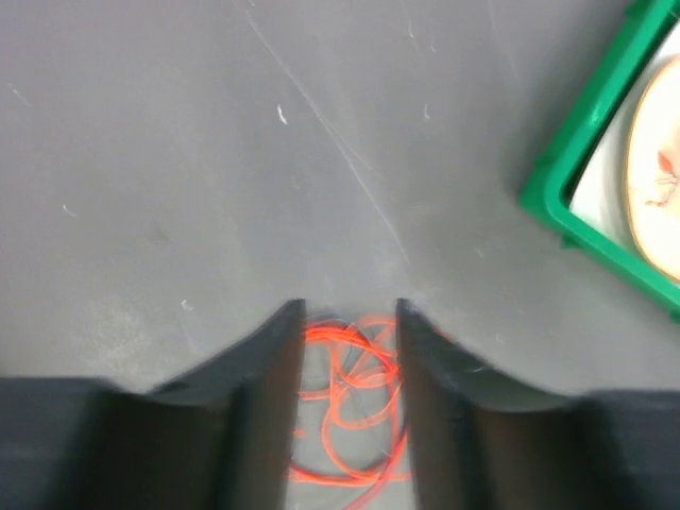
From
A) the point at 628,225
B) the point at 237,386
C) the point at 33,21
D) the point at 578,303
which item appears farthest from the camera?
the point at 578,303

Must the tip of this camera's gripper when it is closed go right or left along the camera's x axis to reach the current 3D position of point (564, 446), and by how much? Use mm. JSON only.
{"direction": "right", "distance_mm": 19}

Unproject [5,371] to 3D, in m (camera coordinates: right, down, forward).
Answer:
(-0.245, 0.084, 0.296)

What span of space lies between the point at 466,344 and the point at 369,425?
4.10 inches

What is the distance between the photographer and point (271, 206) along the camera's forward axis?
0.317 m

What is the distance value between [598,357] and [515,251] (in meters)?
0.124

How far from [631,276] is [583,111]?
0.423 feet

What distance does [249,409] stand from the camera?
0.230 ft

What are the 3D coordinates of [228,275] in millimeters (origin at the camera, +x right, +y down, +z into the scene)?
(-89, 15, 315)

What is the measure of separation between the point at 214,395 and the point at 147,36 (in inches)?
12.66

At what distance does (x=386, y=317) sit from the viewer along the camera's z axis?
334mm

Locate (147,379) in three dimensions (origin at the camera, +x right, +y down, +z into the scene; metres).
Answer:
(-0.149, 0.094, 0.311)

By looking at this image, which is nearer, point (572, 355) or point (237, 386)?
point (237, 386)

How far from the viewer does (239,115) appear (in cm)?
31.1

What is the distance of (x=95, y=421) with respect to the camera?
0.034 metres

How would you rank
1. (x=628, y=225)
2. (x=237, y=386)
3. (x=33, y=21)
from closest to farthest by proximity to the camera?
(x=237, y=386), (x=33, y=21), (x=628, y=225)

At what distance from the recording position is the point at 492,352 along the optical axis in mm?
348

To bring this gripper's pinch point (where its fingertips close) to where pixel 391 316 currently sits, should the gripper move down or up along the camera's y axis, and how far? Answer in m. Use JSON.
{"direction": "down", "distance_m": 0.029}

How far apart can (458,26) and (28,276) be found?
379 millimetres

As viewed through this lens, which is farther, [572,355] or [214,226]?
[572,355]

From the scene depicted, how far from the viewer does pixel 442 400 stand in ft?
0.225

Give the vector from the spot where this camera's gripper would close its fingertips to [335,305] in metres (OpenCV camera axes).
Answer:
(-0.009, 0.020, 0.178)

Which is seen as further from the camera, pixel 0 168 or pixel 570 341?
pixel 570 341

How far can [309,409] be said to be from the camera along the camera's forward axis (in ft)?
1.078

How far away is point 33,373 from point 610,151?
1.549 feet

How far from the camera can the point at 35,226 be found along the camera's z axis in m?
0.295

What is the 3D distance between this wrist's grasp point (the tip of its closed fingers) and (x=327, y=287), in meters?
0.177
